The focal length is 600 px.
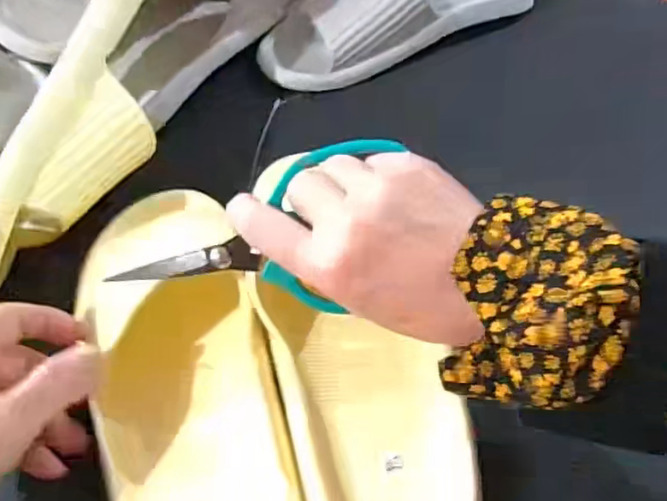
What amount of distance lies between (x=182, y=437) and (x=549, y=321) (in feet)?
0.659

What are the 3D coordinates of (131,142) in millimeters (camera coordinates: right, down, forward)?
(-127, -66, 386)

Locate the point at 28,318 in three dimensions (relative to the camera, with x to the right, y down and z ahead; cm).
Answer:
(-15.5, 3.5, 30.7)

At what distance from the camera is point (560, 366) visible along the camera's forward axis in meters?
0.219

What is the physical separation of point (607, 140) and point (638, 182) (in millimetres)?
55

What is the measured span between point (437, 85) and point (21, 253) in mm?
459

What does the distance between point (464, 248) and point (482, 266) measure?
0.010 metres

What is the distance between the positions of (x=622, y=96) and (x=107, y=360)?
0.559 meters

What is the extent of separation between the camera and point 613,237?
8.94 inches

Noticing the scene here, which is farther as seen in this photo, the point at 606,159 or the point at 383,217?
the point at 606,159

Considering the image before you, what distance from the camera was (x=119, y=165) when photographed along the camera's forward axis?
0.384 m

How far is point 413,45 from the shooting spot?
539 mm

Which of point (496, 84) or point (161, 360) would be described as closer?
point (161, 360)

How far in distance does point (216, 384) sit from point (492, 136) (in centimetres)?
46.1

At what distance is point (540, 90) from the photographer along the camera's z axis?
65.3 cm

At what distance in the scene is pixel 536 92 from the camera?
655mm

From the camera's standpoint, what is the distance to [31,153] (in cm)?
34.3

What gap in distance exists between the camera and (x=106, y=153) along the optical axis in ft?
1.230

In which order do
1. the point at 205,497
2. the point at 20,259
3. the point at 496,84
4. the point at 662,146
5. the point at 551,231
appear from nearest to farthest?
the point at 551,231 → the point at 205,497 → the point at 20,259 → the point at 662,146 → the point at 496,84

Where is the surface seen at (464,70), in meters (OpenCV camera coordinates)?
(0.146, -0.196, 0.671)

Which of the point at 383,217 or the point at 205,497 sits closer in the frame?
the point at 383,217

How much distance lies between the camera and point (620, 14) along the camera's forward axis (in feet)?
2.009

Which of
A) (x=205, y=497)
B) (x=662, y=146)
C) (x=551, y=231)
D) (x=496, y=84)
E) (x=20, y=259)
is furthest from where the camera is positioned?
(x=496, y=84)
